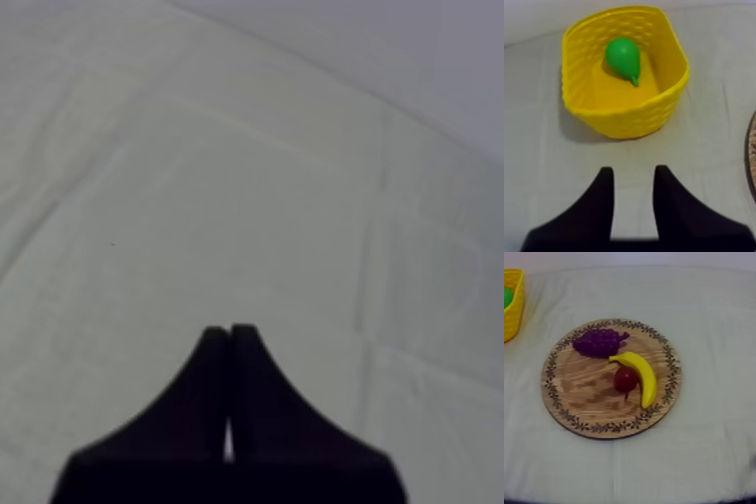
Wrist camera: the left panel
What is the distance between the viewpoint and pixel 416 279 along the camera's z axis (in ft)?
1.33

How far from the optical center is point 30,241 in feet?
1.07

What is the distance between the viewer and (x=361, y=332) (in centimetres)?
35.2

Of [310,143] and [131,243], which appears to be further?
[310,143]

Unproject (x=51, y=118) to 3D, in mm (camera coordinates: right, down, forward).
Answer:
(-172, -115, 415)

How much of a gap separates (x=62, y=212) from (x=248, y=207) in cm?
14.1

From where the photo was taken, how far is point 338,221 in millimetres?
423

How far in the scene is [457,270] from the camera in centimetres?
43.2

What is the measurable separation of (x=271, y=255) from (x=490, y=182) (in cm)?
33.3

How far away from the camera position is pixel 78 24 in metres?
0.53

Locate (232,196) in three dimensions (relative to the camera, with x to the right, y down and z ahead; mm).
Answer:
(-15, -43, 407)

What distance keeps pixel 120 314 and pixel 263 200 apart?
0.16 metres

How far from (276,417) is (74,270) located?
27.9 centimetres

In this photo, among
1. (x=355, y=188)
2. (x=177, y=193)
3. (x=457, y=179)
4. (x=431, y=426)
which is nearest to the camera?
(x=431, y=426)

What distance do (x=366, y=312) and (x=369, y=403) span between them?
76 mm

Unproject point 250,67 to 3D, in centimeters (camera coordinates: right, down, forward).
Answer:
(-0.2, -20.2, 54.7)

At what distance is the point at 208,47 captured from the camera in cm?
55.4

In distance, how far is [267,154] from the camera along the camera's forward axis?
45.6 centimetres

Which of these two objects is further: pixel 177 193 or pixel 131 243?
pixel 177 193

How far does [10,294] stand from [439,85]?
1.681 feet

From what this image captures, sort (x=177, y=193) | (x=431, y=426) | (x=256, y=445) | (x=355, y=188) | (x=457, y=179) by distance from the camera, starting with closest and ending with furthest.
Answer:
(x=256, y=445) → (x=431, y=426) → (x=177, y=193) → (x=355, y=188) → (x=457, y=179)

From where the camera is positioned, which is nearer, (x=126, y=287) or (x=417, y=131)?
(x=126, y=287)

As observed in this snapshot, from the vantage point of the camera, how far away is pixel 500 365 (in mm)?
367
